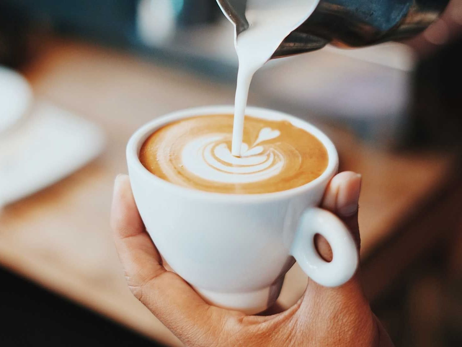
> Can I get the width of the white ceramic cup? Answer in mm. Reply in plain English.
The real-world width of the white ceramic cup is close to 100 mm.
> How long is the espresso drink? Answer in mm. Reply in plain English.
At its longest, the espresso drink measures roughly 87 mm.
